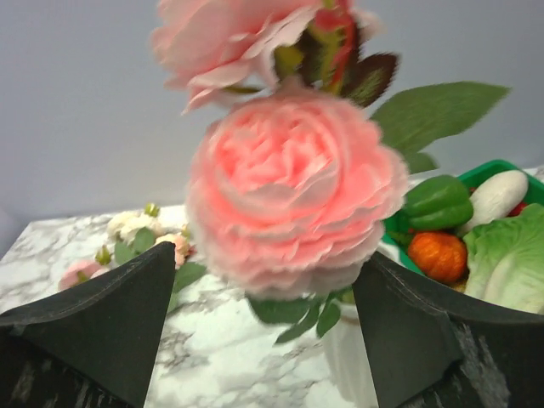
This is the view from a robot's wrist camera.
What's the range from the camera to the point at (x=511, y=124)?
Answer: 53.6 centimeters
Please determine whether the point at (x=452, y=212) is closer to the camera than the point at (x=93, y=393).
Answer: No
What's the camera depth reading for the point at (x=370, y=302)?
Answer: 11.6 centimeters
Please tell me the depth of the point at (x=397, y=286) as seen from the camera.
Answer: 9.1 centimeters
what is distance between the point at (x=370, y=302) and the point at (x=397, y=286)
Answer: 2.7 centimeters
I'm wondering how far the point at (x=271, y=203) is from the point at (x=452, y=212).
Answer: 43.2 centimeters
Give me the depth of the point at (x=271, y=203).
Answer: 9.0 centimeters
